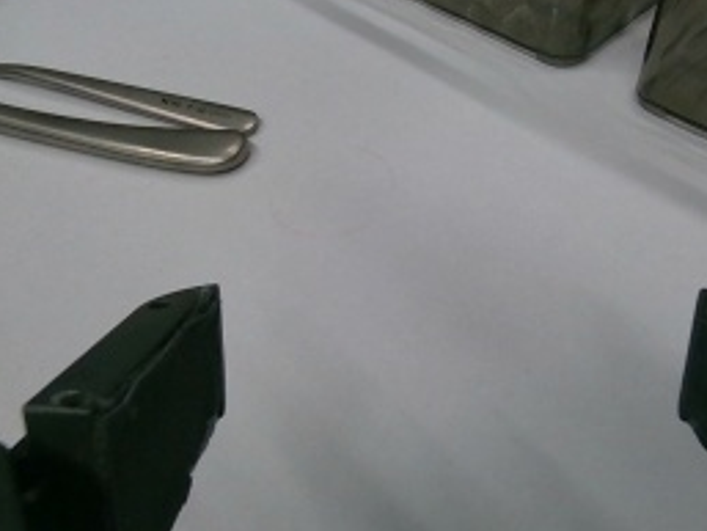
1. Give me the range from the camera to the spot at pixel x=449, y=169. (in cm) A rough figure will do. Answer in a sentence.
The spot at pixel x=449, y=169 has a depth from the camera of 18 cm.
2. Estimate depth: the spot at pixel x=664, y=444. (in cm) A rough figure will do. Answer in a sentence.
From the lens, the spot at pixel x=664, y=444 is about 12 cm away.
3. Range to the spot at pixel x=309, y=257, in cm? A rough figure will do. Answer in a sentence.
The spot at pixel x=309, y=257 has a depth from the camera of 17 cm.
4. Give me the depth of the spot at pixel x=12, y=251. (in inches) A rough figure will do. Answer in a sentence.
From the viewpoint of this photo, the spot at pixel x=12, y=251 is 7 in away.
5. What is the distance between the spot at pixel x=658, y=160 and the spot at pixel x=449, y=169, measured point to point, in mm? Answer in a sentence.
The distance from the spot at pixel x=658, y=160 to the spot at pixel x=449, y=169 is 61 mm.
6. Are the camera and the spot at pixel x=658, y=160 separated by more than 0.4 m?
No
